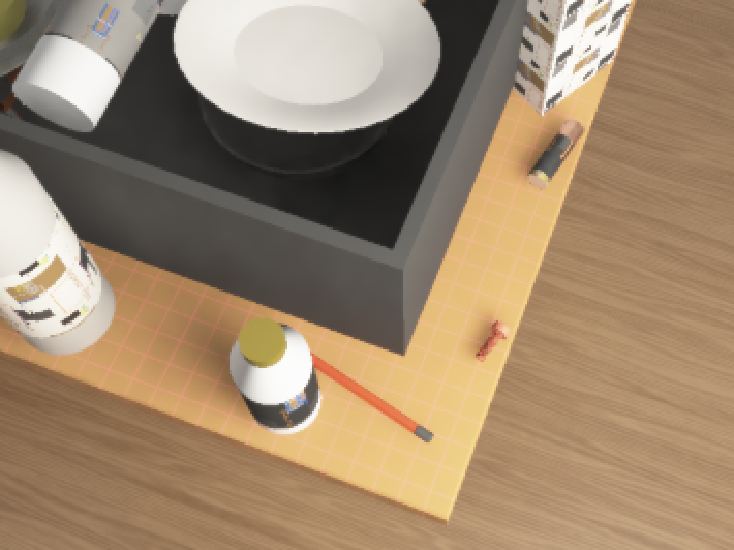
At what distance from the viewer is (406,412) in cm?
79.0

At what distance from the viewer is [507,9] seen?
726 millimetres

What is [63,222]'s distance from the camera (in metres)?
0.715

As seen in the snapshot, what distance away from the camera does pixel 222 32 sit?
2.577 feet

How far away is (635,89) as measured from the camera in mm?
1673

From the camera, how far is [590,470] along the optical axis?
1433mm

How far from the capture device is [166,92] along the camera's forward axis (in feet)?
2.975
